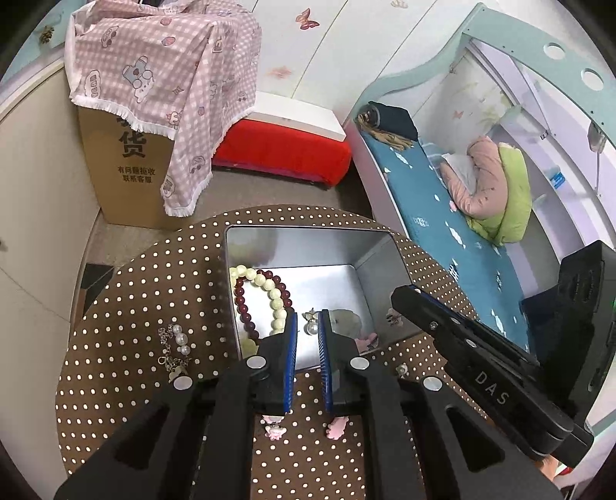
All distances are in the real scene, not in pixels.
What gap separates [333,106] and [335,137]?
0.331 m

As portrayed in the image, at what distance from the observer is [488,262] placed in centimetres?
109.0

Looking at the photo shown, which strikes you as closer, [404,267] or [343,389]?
[343,389]

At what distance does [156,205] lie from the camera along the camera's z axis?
30.45 inches

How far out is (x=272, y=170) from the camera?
1214 millimetres

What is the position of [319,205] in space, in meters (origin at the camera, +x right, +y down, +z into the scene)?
(0.059, -0.307, 1.355)

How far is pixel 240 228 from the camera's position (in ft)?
0.480

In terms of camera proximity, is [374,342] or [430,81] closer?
[374,342]

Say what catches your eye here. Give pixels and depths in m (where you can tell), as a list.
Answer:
- pearl chain bracelet (175, 348)
- pale green bracelet (266, 287)
- open tin box (308, 240): 0.185 m
- dotted table (154, 292): 0.163 m
- pearl earring (311, 323)

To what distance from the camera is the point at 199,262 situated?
0.193 metres

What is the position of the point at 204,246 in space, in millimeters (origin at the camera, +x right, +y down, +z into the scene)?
(-95, -11, 202)

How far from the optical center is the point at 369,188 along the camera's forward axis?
1128 millimetres

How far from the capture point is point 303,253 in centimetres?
20.2

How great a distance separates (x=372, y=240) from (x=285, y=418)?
171 mm

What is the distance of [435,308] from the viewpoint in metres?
0.133

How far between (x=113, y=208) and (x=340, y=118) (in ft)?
4.515

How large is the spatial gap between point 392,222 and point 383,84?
2.977ft

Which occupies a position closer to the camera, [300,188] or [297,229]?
[297,229]
